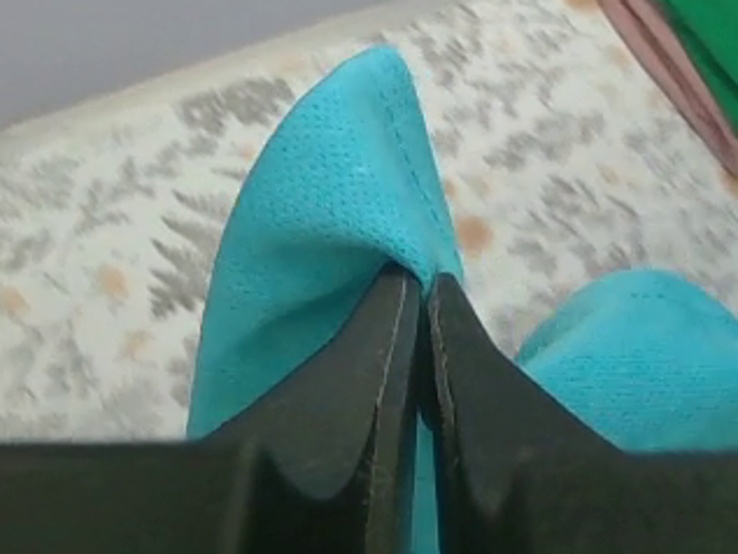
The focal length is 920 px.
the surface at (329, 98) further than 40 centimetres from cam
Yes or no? no
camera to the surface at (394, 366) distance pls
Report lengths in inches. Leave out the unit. 4.0
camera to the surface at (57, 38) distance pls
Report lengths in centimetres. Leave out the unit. 57.6
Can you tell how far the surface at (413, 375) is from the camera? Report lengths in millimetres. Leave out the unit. 99
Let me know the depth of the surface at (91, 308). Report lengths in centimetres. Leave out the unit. 56.1
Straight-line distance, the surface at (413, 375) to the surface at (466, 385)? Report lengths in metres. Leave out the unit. 0.006
